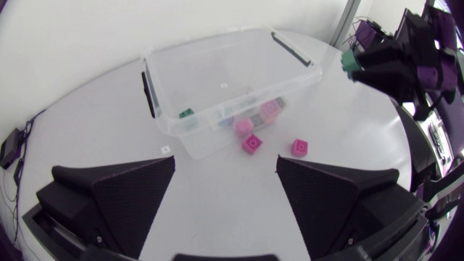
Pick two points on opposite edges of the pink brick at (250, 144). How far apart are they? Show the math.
True span ≈ 3.8 cm
Endpoints: (245, 150), (257, 137)
Apparent span = sqrt((257 - 245)^2 + (150 - 137)^2) = 18 px
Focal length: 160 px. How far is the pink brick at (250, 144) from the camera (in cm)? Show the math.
Distance = focal length * true span / apparent span = 160 * 3.8 / 18 = 33.8 cm
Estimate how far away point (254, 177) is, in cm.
31.2
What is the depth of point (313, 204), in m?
0.062
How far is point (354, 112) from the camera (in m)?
0.443
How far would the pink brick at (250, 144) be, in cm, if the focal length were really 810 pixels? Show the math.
Distance = focal length * true span / apparent span = 810 * 3.8 / 18 = 171.0 cm
